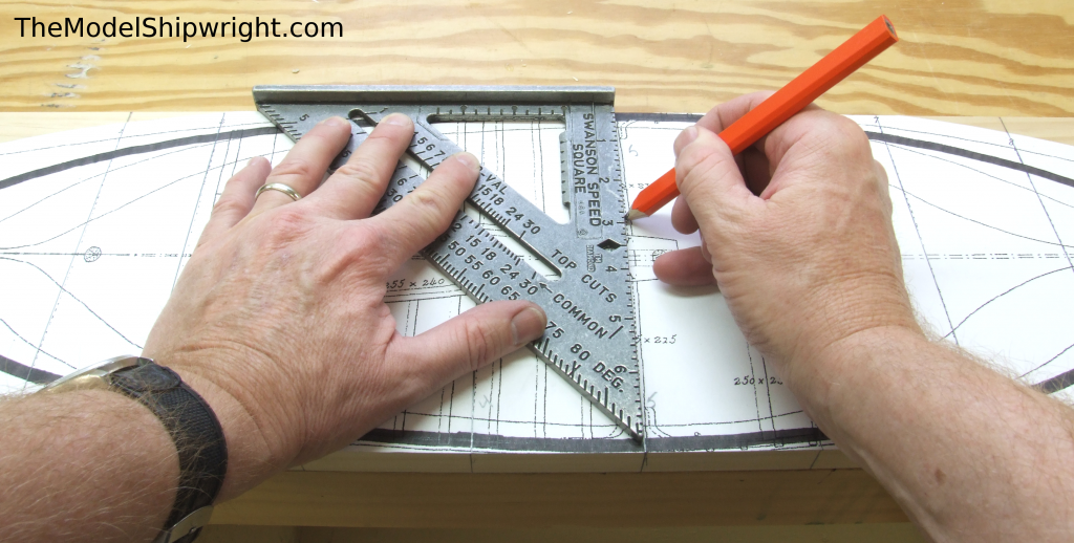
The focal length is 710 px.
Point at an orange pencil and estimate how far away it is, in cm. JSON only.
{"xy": [780, 105], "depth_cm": 33.7}
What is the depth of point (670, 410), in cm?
34.8
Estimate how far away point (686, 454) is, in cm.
33.9
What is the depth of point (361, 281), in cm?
34.0
